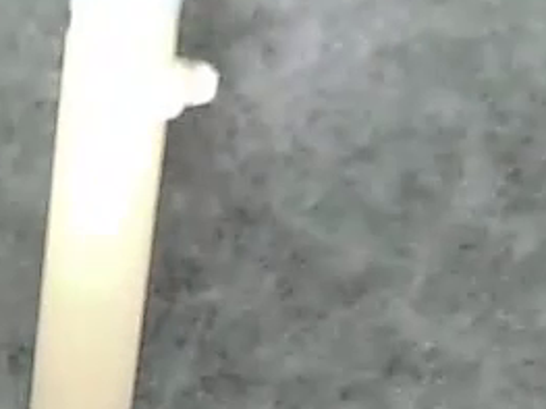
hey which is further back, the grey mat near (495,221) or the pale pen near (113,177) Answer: grey mat
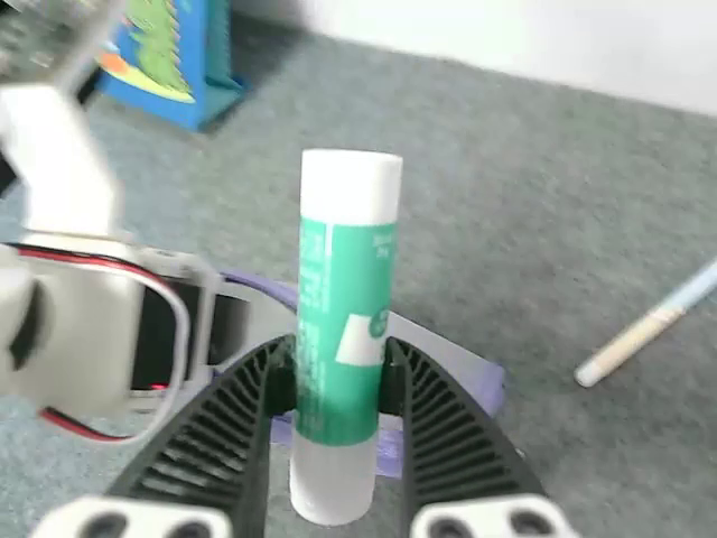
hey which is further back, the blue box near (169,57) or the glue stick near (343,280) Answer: blue box
